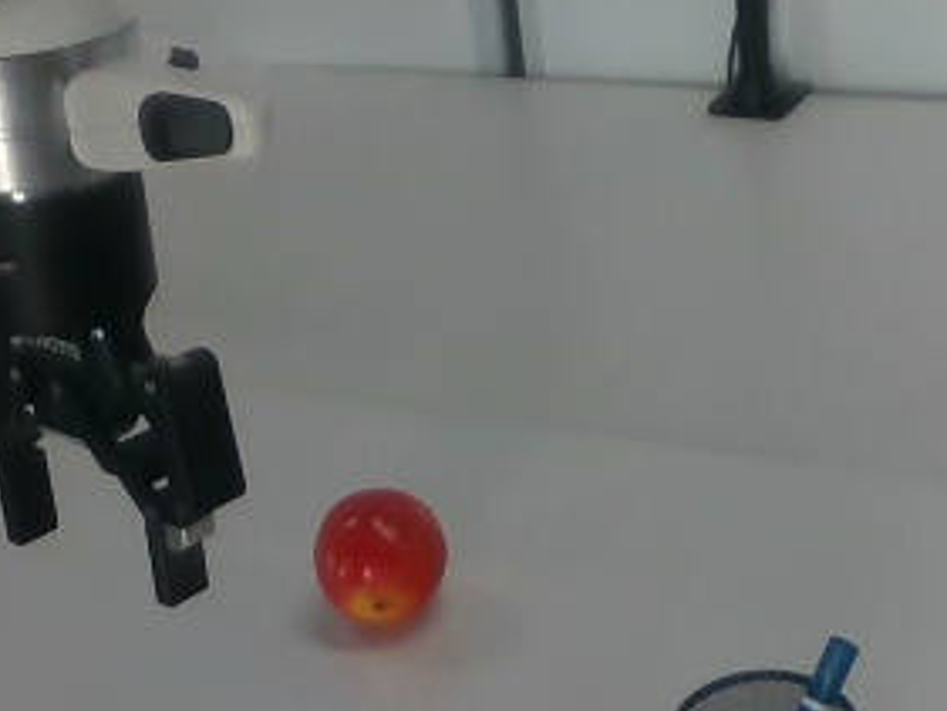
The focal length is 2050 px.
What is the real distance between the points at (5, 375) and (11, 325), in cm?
4.7
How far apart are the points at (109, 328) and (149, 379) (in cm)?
2.9
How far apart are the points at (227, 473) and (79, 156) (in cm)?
12.8
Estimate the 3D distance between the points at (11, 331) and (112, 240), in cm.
4.9
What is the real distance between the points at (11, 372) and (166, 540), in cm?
8.6
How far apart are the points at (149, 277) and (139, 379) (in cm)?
4.0
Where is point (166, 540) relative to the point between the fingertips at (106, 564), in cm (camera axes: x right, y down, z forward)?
3.1, -1.0, -4.7
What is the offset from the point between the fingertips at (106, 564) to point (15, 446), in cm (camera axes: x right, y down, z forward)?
-3.8, -4.8, 0.6
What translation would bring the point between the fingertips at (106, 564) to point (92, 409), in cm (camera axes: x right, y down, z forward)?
0.6, -5.9, -6.2
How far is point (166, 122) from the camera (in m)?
0.71
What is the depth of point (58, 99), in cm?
69.4
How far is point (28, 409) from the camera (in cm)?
79.2
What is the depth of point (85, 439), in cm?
76.3
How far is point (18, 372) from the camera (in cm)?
77.2
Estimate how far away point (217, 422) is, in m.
0.75
